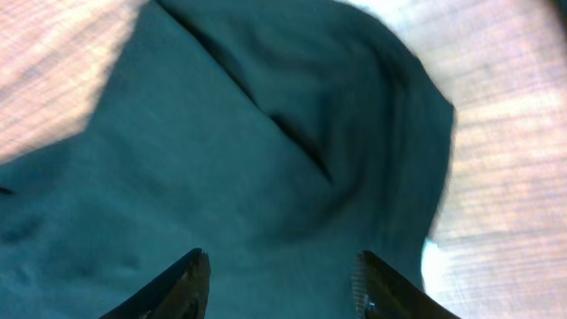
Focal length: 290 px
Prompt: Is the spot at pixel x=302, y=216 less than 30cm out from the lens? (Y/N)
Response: Y

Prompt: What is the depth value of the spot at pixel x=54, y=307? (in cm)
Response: The estimated depth of the spot at pixel x=54, y=307 from the camera is 26.0cm.

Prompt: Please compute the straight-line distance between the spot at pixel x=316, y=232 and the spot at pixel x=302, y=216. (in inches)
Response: From the spot at pixel x=316, y=232 to the spot at pixel x=302, y=216 it is 0.6in.

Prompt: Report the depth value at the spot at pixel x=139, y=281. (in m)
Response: Relative to the camera, the spot at pixel x=139, y=281 sits at a depth of 0.231m.

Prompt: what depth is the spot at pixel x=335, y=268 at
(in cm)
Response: The range from the camera to the spot at pixel x=335, y=268 is 19.4cm.

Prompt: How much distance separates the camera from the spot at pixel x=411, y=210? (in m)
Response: The spot at pixel x=411, y=210 is at a depth of 0.172m.

